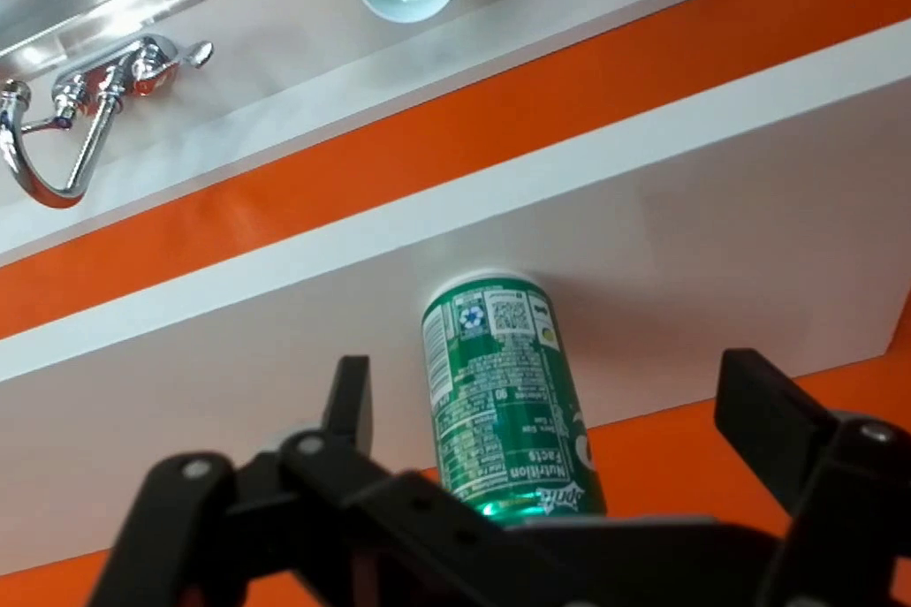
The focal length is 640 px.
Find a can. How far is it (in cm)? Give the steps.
Pixel: (506, 392)
Edge pixels: (432, 421), (573, 386)
Span in the image = sqrt((573 - 432)**2 + (421 - 386)**2) = 145 px
Actual span ~ 5.4 cm
Depth = focal length * actual span / span in the image = 640 * 5.4 / 145 = 23.8 cm
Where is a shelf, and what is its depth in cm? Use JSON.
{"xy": [690, 233], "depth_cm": 25.6}
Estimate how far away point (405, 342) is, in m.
0.29
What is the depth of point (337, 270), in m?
0.25
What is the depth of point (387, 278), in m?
0.26
